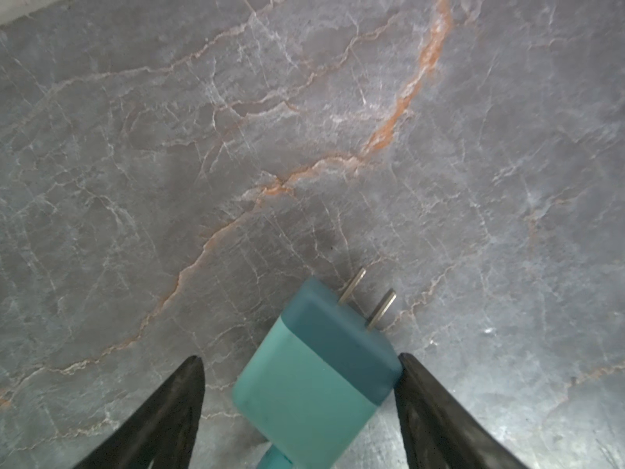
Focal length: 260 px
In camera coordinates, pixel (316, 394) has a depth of 0.085 metres.
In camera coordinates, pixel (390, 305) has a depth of 0.110 metres.
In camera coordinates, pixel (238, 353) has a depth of 0.114 metres.
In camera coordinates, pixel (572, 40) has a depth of 0.106 metres.
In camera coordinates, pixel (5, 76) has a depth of 0.124 metres.
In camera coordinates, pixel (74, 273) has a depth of 0.120 metres.
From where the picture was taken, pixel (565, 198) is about 0.106 metres away.
